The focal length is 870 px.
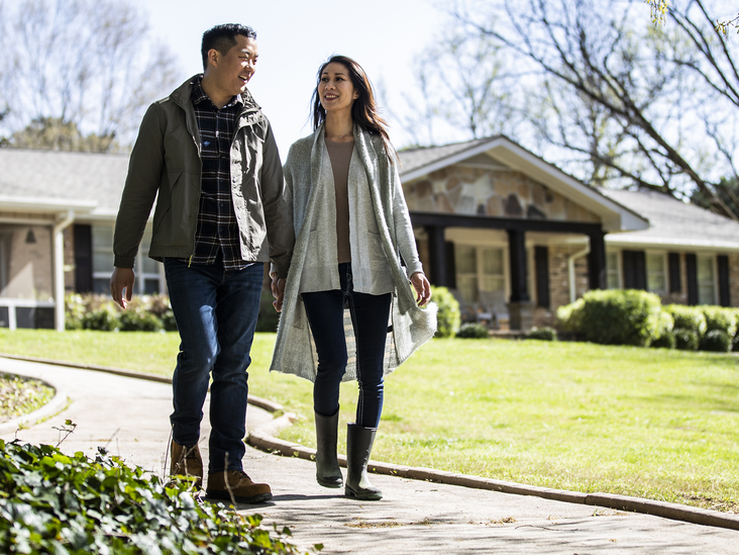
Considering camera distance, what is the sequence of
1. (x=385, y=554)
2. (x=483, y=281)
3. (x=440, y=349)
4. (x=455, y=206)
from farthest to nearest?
(x=483, y=281), (x=455, y=206), (x=440, y=349), (x=385, y=554)

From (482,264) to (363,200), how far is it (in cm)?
1753

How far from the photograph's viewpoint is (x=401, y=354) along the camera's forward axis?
4285 millimetres

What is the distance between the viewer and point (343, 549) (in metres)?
2.95

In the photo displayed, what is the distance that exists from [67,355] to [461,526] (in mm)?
8884

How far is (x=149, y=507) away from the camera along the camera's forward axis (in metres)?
2.47

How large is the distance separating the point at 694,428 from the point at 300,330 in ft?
14.2

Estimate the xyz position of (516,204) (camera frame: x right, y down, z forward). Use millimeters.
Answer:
(3184, -1576, 18920)

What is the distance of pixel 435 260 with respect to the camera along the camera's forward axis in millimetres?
17433

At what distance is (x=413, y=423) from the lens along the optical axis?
712 centimetres

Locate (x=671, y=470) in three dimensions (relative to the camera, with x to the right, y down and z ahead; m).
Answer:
(1.75, 1.11, 5.06)

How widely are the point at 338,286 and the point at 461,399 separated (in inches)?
199

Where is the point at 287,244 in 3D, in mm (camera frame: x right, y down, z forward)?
(-383, -155, 4037)

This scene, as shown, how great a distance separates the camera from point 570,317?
1877 centimetres

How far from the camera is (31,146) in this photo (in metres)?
31.3

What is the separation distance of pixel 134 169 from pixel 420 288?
1.38 m

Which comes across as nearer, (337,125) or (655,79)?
(337,125)

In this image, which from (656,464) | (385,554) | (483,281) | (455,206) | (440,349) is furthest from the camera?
(483,281)

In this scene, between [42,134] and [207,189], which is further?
[42,134]

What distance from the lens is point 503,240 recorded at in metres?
21.4

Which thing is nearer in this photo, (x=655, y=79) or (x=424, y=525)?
(x=424, y=525)

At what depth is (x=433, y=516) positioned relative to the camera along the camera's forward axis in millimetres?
3597

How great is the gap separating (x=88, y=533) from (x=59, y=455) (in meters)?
0.54
